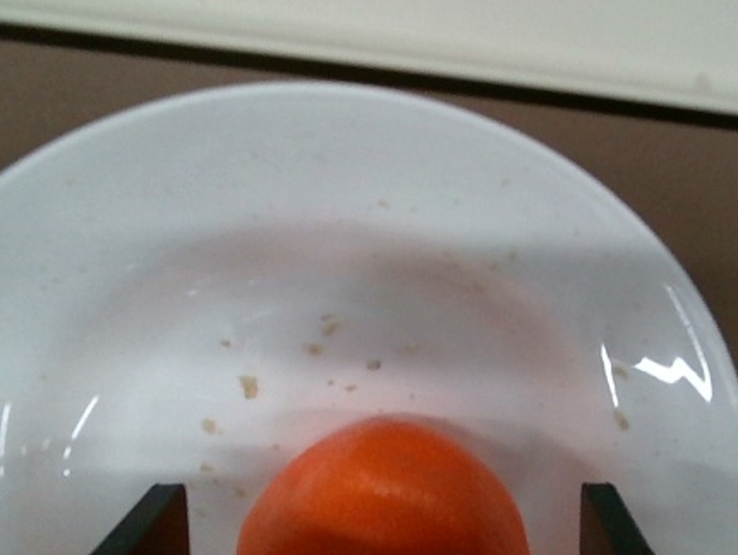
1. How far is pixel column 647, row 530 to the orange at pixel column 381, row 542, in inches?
3.6
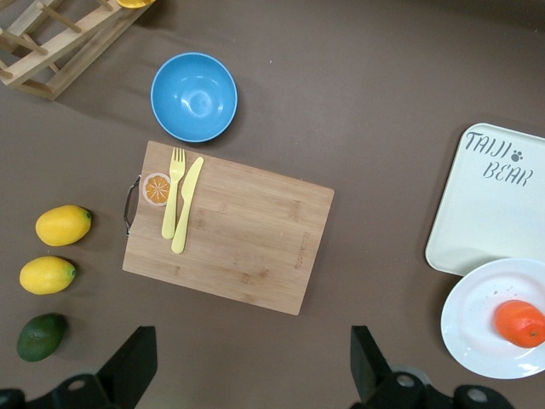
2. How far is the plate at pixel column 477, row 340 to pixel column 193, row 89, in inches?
26.8
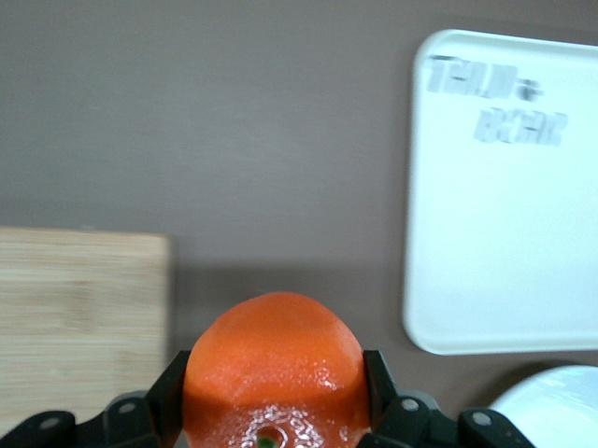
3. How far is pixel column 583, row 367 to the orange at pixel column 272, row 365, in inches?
12.7
